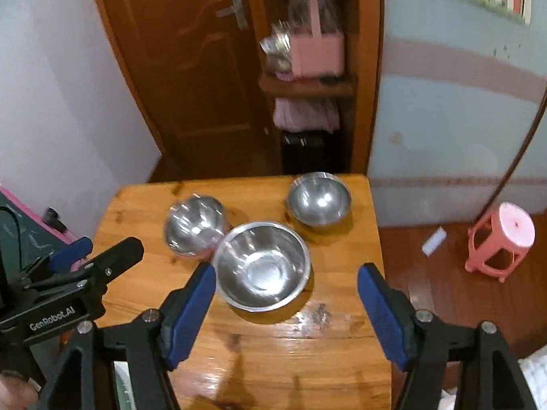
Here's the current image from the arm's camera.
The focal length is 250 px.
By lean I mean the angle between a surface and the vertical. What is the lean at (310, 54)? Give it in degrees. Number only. 2
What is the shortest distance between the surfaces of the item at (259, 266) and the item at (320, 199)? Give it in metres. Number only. 0.032
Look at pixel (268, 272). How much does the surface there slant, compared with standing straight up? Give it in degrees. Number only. 80
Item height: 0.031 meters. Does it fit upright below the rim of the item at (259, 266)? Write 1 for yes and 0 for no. 1
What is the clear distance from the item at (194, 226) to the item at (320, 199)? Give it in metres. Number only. 0.107
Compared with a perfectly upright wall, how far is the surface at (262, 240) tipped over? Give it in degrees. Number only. 41
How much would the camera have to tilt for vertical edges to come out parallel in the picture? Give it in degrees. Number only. 52
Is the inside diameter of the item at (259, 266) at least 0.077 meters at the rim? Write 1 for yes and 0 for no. 1
